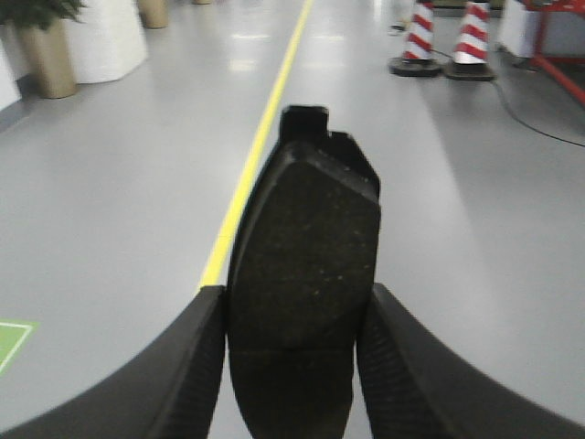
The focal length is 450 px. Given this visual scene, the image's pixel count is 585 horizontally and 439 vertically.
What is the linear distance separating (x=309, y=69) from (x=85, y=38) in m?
1.625

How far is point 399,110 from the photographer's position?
290.6cm

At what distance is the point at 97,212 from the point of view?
192.4 cm

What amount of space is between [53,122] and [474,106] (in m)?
2.639

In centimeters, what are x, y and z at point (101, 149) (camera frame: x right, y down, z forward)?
(-101.1, -29.3, 241.6)

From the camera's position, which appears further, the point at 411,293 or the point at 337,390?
the point at 411,293

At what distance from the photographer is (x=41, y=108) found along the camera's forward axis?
2919 millimetres

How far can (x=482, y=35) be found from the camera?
10.907 feet

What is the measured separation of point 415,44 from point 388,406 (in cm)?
368.3

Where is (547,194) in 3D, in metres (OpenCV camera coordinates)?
(1.169, -0.047, 2.070)

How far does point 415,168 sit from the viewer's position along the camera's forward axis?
7.430 ft

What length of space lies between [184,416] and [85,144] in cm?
267.4

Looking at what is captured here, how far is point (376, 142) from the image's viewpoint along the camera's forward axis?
2.515 metres

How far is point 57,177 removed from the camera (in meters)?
2.169

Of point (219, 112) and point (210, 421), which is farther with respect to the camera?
point (219, 112)

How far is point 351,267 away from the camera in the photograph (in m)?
0.120

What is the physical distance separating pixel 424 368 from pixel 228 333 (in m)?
0.061

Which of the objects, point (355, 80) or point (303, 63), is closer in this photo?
point (355, 80)

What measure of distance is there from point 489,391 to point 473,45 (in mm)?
3741

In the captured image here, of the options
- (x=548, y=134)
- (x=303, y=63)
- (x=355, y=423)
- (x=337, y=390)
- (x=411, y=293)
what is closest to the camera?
(x=337, y=390)

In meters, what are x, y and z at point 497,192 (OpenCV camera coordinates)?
(0.948, -0.055, 2.084)

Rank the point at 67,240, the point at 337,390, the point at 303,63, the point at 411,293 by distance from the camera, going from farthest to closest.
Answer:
the point at 303,63, the point at 67,240, the point at 411,293, the point at 337,390

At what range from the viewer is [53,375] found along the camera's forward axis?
1257 mm
